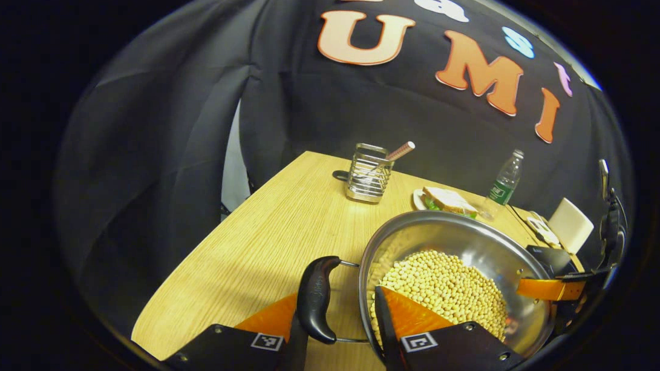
is the beans seen at (x=443, y=291) closer than 40 centimeters to the camera
True or false?
True.

Where along the depth axis is the point at (x=250, y=253), counting from the camera?
Around 20.9 centimeters.

So how far away from us is the point at (x=283, y=124) in this picture?
Around 68.6 centimeters.

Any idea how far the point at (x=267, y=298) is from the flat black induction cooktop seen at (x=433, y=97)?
I don't see any flat black induction cooktop in this image.

